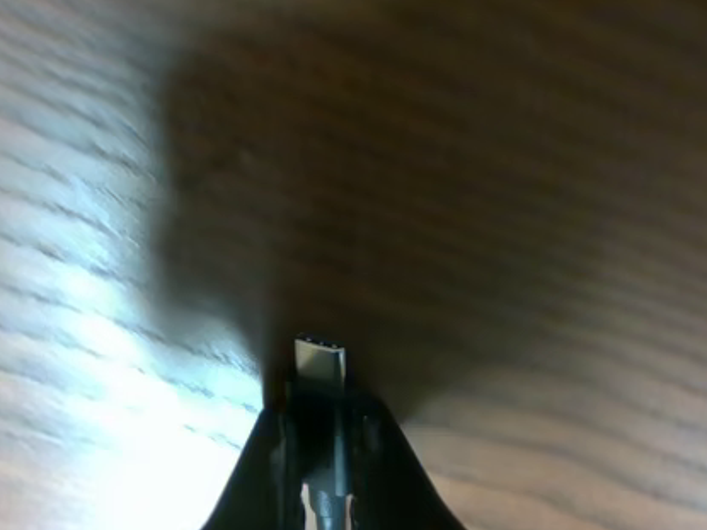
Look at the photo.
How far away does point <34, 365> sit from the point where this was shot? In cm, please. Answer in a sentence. From the look of it, point <34, 365> is 8.7 cm from the camera.
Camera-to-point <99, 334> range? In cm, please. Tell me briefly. Point <99, 334> is at a depth of 8.5 cm.
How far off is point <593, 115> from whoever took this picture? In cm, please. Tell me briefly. The depth of point <593, 115> is 7.6 cm.
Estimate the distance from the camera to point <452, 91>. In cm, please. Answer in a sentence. From the viewpoint of this photo, point <452, 91> is 7.3 cm away.
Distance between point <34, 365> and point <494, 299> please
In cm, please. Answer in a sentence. A straight line from point <34, 365> to point <494, 299> would be 7.5 cm long.
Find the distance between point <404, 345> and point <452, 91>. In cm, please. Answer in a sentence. In the real scene, point <404, 345> and point <452, 91> are separated by 4.0 cm, point to point.
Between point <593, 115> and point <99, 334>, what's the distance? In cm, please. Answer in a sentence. A straight line from point <593, 115> to point <99, 334> would be 7.9 cm long.
